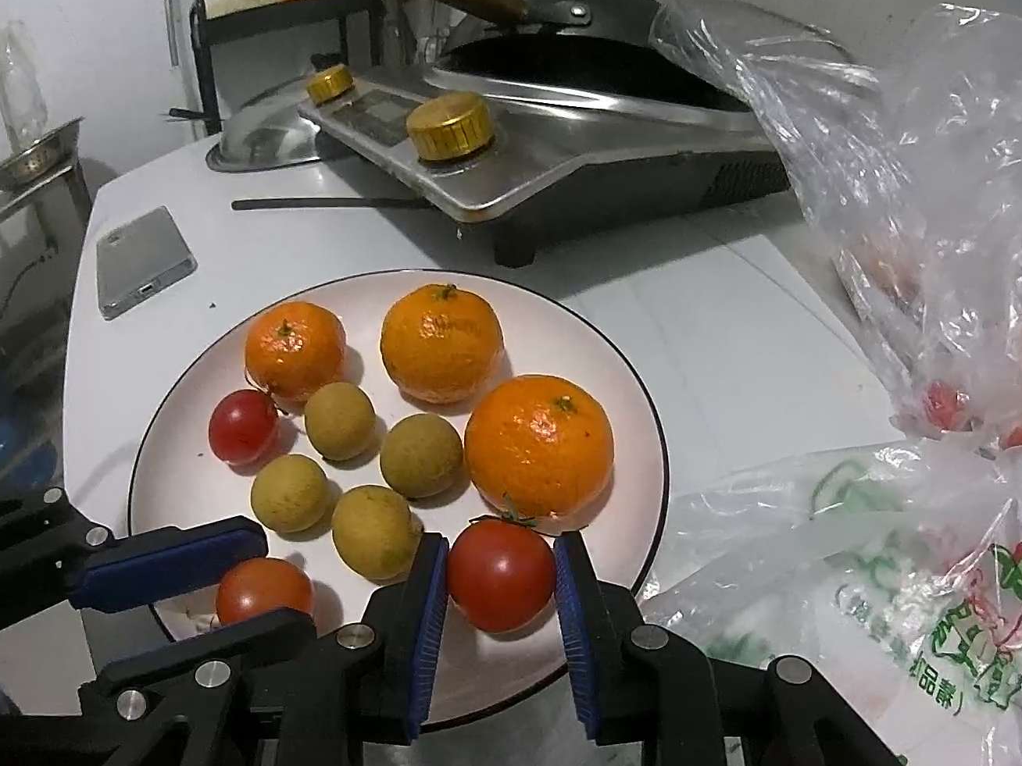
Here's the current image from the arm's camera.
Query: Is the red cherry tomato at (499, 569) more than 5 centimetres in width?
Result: Nope.
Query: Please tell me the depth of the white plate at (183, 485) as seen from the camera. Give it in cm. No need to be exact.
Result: Roughly 14 centimetres.
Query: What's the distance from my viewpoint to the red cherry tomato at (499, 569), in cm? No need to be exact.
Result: Roughly 11 centimetres.
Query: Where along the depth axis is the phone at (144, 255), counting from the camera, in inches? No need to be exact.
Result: Roughly 11 inches.
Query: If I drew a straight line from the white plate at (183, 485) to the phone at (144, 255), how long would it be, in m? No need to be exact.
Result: Roughly 0.25 metres.
